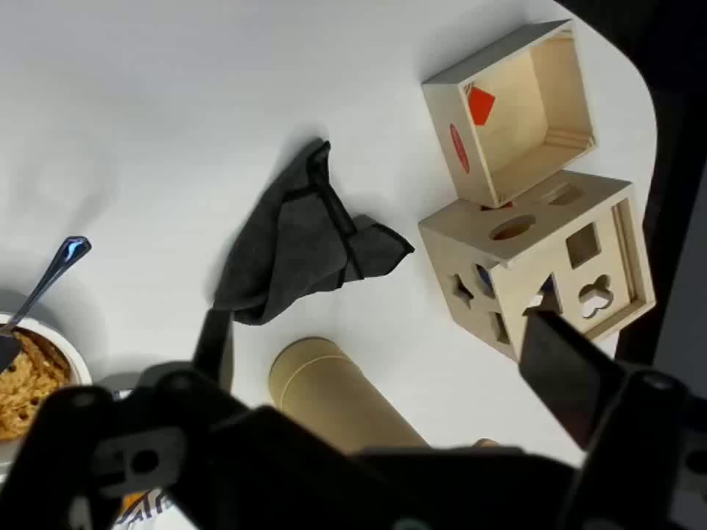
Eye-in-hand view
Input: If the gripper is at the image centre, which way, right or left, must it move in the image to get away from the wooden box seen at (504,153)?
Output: Left
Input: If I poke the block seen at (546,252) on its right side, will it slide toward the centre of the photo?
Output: Yes
